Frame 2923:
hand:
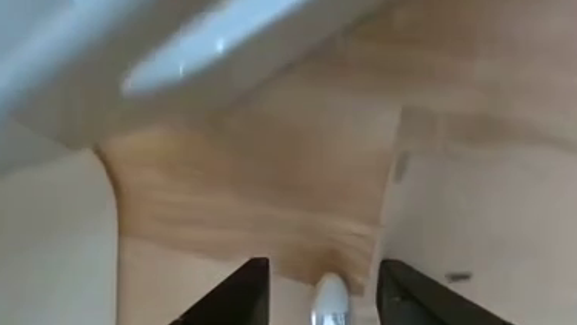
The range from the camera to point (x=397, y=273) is 94 millimetres.
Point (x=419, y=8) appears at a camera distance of 105 millimetres.
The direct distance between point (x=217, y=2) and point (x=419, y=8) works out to 41 millimetres.
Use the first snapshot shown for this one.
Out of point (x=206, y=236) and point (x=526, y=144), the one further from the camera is point (x=206, y=236).
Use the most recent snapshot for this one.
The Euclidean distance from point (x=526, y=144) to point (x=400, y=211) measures 29 millimetres.
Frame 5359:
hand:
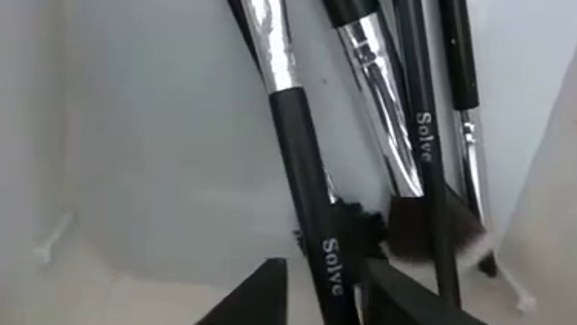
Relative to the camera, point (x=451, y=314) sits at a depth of 76 millimetres.
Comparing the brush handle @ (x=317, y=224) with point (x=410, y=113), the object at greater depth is point (x=410, y=113).
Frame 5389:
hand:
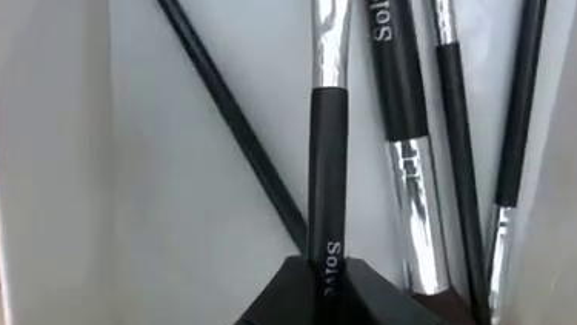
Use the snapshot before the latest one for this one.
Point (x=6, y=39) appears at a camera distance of 94 millimetres.
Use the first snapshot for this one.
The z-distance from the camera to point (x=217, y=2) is 104 millimetres.
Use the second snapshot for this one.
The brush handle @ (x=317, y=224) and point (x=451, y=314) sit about 33 millimetres from each other.
